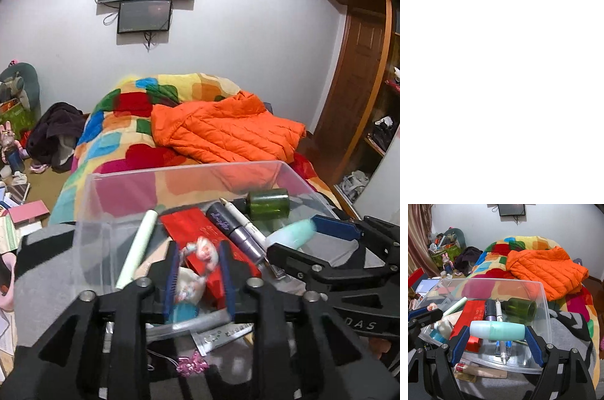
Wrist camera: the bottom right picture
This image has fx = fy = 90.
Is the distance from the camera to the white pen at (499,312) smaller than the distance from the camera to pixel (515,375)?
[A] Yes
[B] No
[B] No
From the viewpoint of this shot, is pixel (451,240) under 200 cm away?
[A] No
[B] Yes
[B] Yes
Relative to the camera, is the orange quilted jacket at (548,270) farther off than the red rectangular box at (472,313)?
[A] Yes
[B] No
[A] Yes
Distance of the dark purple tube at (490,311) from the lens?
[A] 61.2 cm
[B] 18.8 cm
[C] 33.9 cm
[B] 18.8 cm
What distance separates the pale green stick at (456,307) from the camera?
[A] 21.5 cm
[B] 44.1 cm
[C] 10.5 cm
[A] 21.5 cm
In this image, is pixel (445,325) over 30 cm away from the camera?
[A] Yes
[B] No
[B] No
